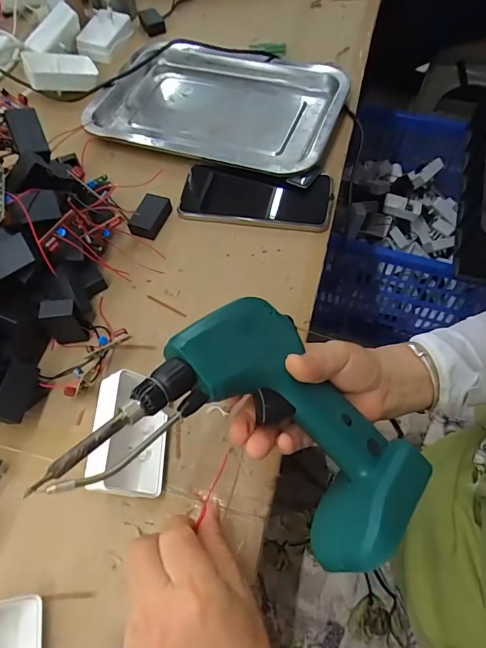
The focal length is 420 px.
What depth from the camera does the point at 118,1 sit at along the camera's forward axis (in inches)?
25.55

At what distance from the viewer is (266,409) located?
276 millimetres

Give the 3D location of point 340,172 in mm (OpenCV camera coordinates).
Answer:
(114, -177, 495)

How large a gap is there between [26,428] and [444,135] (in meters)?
1.232

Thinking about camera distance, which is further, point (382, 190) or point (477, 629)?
point (382, 190)

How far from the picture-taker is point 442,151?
115.6 centimetres

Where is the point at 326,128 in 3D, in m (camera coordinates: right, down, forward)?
(0.099, -0.231, 0.501)

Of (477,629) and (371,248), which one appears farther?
(371,248)

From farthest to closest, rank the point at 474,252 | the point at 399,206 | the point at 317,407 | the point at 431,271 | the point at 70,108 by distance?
the point at 399,206, the point at 431,271, the point at 474,252, the point at 70,108, the point at 317,407

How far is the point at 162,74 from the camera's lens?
0.617 metres

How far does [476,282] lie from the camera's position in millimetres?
842

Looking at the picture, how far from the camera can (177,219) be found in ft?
1.551

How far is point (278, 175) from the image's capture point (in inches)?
18.71

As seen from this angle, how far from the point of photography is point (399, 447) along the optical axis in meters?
0.286

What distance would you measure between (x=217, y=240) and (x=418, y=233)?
2.869 feet

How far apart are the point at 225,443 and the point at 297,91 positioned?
0.481 meters

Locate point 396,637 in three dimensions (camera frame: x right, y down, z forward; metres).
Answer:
(0.148, 0.302, 0.408)

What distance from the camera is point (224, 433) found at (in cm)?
35.5

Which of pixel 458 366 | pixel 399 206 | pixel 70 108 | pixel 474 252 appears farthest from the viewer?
pixel 399 206

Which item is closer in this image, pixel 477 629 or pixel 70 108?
pixel 477 629

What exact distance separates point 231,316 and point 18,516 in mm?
237

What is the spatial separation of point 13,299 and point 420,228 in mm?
1065

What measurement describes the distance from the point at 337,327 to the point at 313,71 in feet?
2.514
